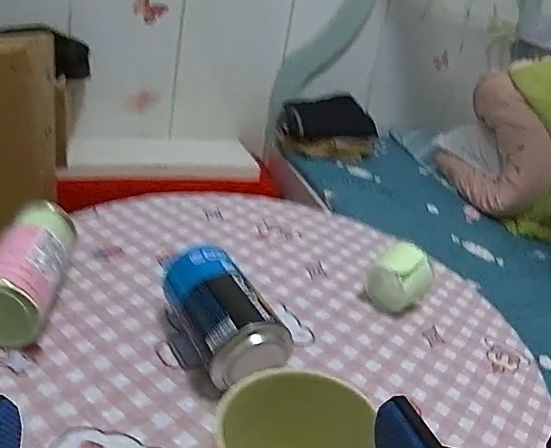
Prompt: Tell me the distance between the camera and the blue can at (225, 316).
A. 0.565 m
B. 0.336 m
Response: B.

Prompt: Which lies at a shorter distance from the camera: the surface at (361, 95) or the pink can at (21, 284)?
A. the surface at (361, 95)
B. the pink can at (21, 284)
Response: B.

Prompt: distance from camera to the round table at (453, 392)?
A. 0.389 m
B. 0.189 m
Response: A.

